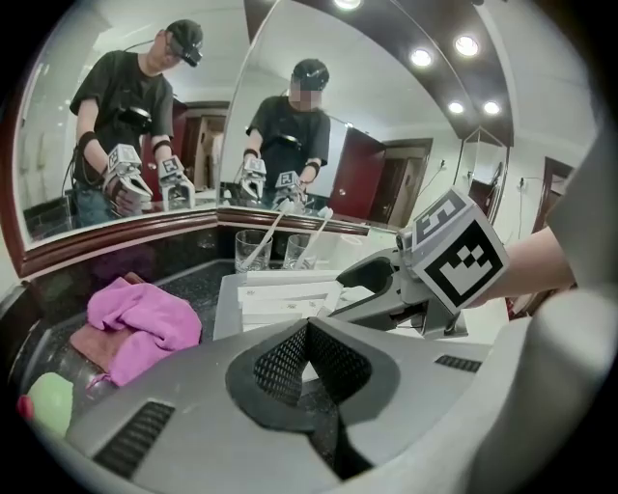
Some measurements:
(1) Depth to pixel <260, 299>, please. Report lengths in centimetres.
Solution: Its depth is about 18.9 cm.
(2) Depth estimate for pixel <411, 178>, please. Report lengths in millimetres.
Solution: The depth is 1471 mm.
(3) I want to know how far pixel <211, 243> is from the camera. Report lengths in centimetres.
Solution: It's roughly 29.8 cm from the lens.
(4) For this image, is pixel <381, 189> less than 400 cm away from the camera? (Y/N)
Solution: Y
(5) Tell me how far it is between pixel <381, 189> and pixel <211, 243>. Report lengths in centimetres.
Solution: Just about 229.9 cm.
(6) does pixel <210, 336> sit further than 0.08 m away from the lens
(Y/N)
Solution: Y
